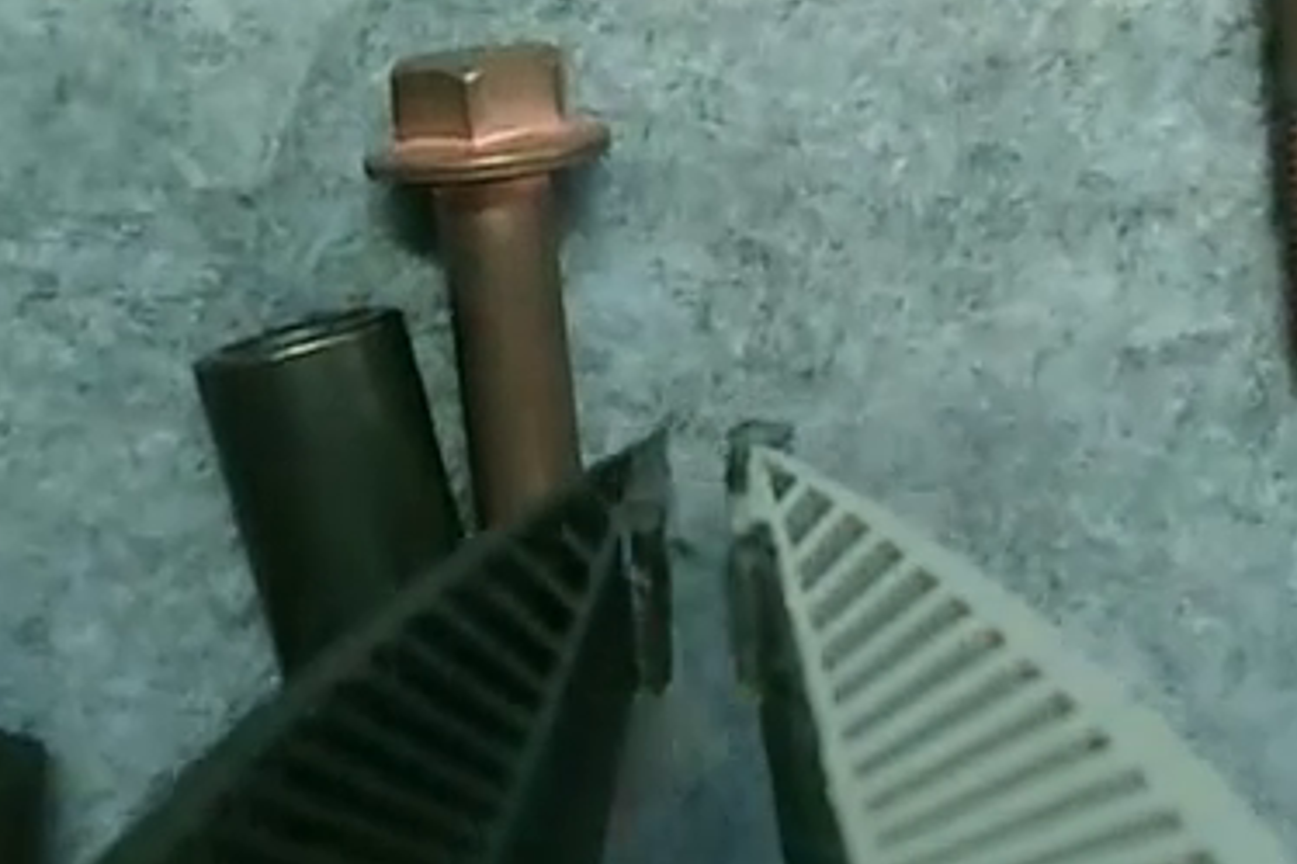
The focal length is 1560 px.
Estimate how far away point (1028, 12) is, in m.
0.146
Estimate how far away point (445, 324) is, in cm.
14.0
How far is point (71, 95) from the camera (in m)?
0.133
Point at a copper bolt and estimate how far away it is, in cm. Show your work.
Location: (487, 130)
Endpoints: (456, 51), (579, 434)
Apparent size = √((579 − 456)² + (434 − 51)²) = 402 px
Physical size ≈ 3.5 cm
Depth = focal length × physical size / apparent size = 1560 × 3.5 / 402 = 13.6 cm
